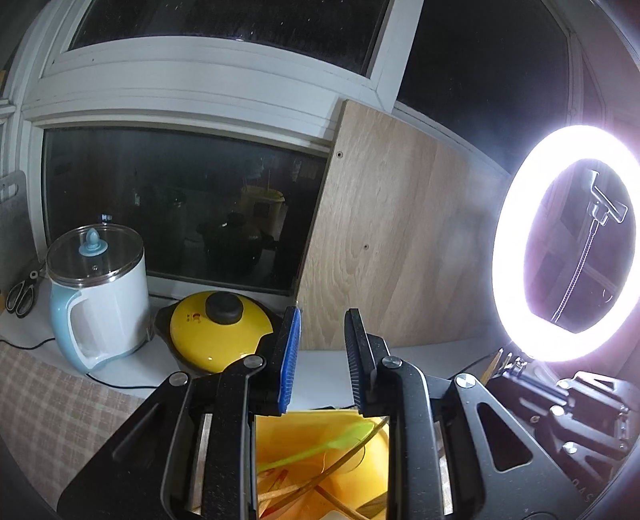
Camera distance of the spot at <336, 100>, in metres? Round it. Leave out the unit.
0.30
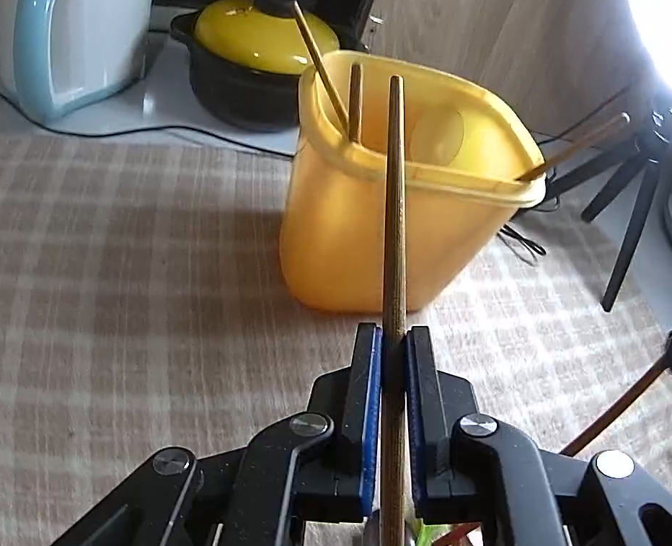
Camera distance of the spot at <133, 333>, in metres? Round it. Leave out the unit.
0.25
